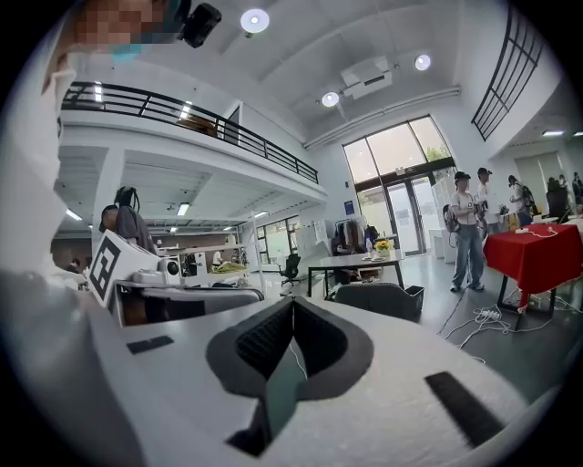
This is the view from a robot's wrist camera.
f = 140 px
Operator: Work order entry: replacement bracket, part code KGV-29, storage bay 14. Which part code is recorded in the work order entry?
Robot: Part code KGV-29
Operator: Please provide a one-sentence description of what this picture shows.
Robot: The picture is a wide-angle view of a bright, high-ceilinged white hall with an upper railing, tall windows, tables, chairs, a red-covered table and several people standing on the right.
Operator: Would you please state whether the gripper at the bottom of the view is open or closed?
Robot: The gripper's dark jaws appear to meet at their tips, so it seems to be closed.
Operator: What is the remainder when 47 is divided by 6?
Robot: The remainder is 5.
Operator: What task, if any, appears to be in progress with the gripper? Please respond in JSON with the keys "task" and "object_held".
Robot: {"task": "no clear manipulation task; the gripper is pointed out into a large indoor room", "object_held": null}
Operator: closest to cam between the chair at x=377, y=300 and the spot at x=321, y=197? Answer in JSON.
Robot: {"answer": "chair at x=377, y=300"}
